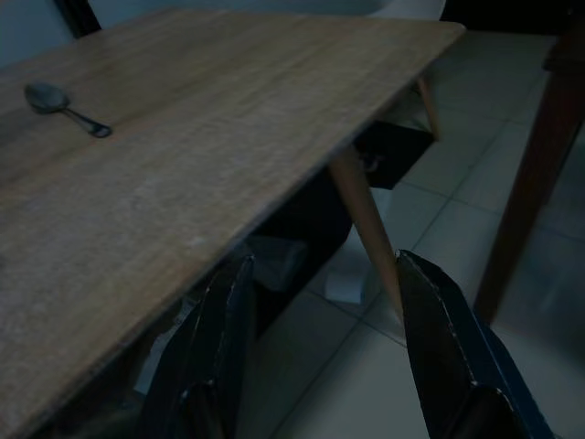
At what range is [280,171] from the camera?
31.1cm

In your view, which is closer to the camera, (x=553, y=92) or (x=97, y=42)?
(x=553, y=92)

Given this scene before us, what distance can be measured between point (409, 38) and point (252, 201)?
1.015 feet

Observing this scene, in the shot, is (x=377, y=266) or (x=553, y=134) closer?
(x=553, y=134)

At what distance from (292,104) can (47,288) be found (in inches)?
10.55

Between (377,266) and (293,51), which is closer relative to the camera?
(293,51)

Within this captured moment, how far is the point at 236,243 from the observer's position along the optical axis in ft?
0.882

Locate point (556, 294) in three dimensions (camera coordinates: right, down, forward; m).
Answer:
(0.614, 0.178, 0.875)

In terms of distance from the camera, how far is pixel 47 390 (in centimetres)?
20.1

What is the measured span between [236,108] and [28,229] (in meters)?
0.222

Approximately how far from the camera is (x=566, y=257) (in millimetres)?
932

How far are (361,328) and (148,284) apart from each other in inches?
29.11

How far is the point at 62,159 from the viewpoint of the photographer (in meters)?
0.389

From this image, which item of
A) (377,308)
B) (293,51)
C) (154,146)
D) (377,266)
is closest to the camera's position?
(154,146)

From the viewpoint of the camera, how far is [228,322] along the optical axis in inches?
3.11

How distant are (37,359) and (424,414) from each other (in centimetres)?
22.4

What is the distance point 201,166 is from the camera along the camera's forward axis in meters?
0.334

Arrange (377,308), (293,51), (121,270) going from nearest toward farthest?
(121,270), (293,51), (377,308)

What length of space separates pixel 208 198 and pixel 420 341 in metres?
0.237

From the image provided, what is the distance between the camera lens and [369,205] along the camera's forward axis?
616 mm

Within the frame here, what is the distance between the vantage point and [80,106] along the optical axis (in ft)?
1.572

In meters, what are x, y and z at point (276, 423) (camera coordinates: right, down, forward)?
(-0.039, 0.441, 0.801)

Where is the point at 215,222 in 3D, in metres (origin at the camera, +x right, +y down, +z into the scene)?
(-0.059, 0.003, 0.280)
